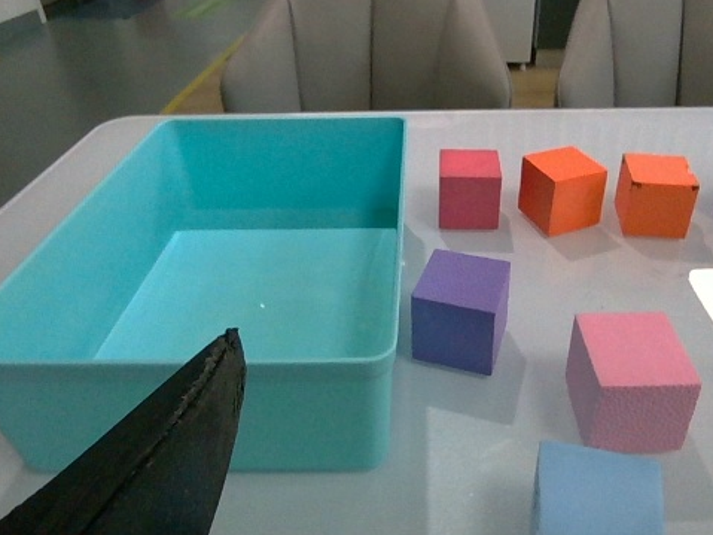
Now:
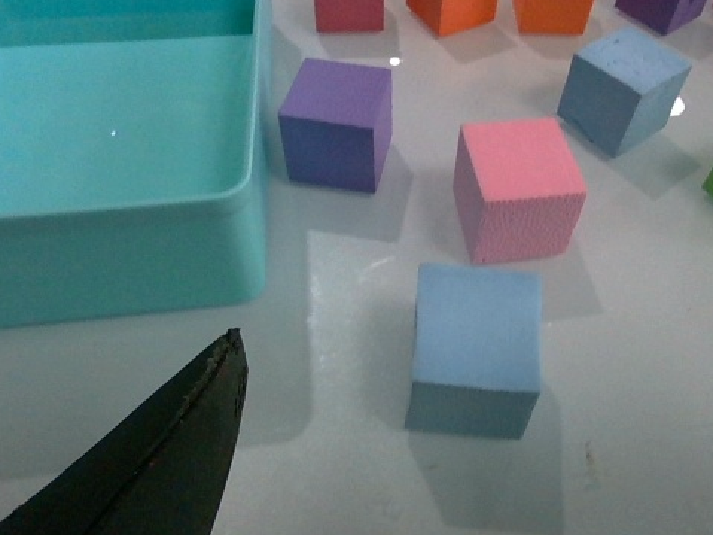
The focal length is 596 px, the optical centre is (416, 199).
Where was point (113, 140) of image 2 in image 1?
[262, 311]
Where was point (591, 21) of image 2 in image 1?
[692, 227]
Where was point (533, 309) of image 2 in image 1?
[654, 494]
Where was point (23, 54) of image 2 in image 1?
[197, 236]
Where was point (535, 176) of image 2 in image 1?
[648, 365]
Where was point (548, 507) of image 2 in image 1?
out of view
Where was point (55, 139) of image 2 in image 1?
[216, 307]
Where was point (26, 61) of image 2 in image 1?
[198, 242]
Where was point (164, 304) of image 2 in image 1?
[299, 462]
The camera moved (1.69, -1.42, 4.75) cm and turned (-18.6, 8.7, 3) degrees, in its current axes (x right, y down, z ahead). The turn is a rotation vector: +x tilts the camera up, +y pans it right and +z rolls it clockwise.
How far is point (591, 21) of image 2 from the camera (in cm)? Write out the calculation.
Same point in image 1: (692, 227)
Lens distortion: small
With the camera's turn undone = (692, 227) rotated by (18.6, -8.7, -3) degrees = (593, 21)
Parallax in x = 593 - 591 = 2 px, too small to triangulate
Depth ~ 54.8 cm
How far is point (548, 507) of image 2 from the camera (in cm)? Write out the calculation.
Same point in image 1: out of view, so can't triangulate
Depth ~ 27.2 cm
